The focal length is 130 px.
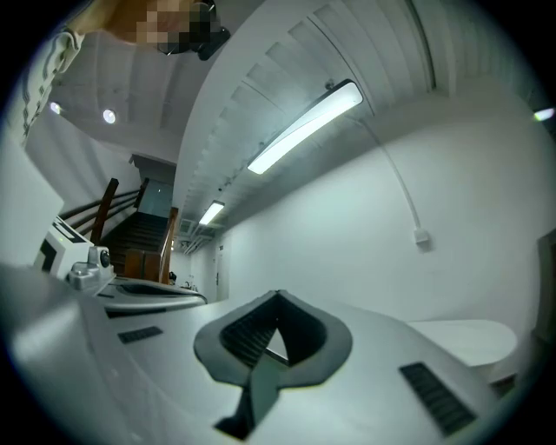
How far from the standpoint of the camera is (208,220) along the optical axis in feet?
8.39

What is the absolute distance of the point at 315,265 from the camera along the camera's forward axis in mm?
1210

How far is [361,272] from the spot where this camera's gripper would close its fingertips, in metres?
1.07

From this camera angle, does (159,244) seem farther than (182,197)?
Yes

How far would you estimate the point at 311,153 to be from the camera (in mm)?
1546

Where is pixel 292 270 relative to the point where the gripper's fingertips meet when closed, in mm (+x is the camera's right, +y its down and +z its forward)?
(143, 468, 1299)

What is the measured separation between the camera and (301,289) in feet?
4.14

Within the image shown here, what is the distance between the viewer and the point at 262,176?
6.362ft

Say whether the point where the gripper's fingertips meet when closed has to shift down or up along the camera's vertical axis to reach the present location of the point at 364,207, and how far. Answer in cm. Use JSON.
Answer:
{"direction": "up", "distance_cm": 19.2}

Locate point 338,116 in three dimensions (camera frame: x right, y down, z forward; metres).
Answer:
(0.600, -1.105, 1.061)

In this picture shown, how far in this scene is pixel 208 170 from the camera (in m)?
1.70

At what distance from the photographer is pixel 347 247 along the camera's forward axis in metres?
1.02

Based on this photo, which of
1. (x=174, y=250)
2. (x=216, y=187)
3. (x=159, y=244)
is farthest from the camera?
(x=174, y=250)

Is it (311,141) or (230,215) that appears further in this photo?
(230,215)

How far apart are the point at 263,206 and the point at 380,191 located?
160.8 centimetres

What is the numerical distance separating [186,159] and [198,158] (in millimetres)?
147

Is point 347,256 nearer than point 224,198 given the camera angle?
Yes

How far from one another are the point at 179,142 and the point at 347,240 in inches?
245.45

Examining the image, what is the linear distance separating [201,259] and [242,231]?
3.59 meters

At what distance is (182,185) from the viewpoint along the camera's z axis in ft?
5.30

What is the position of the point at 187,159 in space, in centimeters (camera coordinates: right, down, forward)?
(-103.9, -72.2, 119.6)

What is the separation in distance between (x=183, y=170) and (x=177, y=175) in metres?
0.15

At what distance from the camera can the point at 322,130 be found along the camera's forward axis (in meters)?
1.24

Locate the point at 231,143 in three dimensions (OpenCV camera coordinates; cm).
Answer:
(-56.5, -93.3, 133.3)

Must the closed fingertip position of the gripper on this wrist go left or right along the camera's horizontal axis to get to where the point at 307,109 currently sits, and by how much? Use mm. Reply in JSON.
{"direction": "right", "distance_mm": 206}

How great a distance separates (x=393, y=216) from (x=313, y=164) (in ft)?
3.48

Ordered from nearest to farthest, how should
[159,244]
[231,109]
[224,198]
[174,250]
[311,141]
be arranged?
1. [231,109]
2. [311,141]
3. [224,198]
4. [159,244]
5. [174,250]
